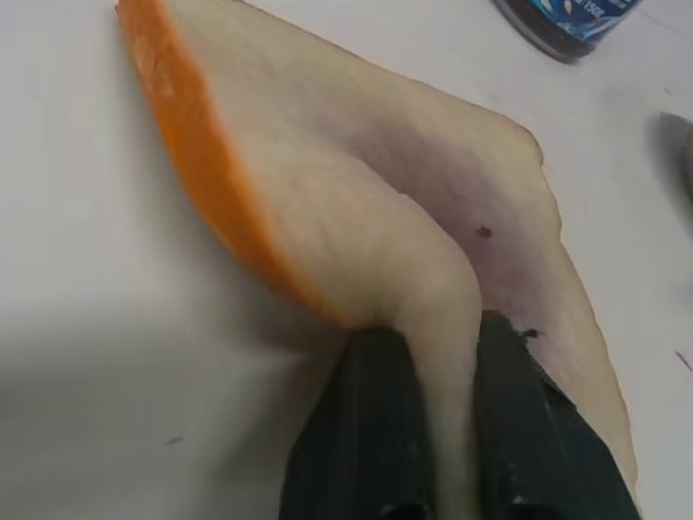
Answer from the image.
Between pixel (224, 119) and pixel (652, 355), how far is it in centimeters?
My estimate is 13.2cm.
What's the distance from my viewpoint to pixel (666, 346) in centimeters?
The depth is 16.6cm.
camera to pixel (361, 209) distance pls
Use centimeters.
Depth: 8.6cm.
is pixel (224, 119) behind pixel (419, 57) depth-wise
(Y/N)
N.
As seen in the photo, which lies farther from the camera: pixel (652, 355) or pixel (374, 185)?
The farther one is pixel (652, 355).
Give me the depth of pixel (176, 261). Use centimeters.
I'd say 9.1cm.
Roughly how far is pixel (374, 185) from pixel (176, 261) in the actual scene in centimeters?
Estimated: 3.2cm.
